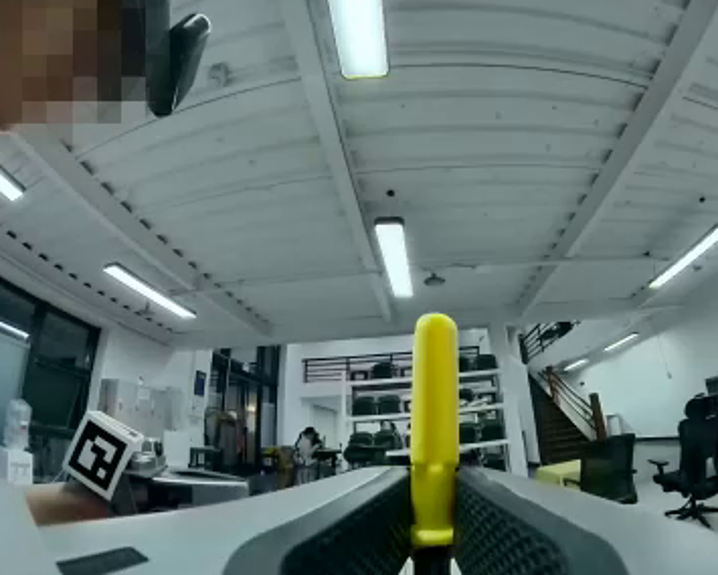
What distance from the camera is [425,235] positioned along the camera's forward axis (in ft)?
9.285

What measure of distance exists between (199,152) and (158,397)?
402.9cm

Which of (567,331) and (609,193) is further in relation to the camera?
(567,331)

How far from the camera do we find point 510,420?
10.862 ft

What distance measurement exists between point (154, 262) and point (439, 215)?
2.695 meters

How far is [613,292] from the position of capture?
3653mm

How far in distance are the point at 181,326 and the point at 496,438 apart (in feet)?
16.686

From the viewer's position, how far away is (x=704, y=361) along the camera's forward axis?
2774mm

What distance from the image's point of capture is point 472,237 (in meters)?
2.804

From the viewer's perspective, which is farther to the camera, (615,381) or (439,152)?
(615,381)

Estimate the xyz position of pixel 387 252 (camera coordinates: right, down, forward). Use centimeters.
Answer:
(21.3, -27.6, 237.9)

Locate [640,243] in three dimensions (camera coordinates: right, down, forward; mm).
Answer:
(3127, -593, 2565)

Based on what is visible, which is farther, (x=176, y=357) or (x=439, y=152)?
(x=176, y=357)

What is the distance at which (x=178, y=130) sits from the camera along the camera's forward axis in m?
1.864

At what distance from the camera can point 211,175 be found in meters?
2.218

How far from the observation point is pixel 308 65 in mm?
1317

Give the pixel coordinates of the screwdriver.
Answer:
(433, 420)

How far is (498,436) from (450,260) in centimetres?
215.0
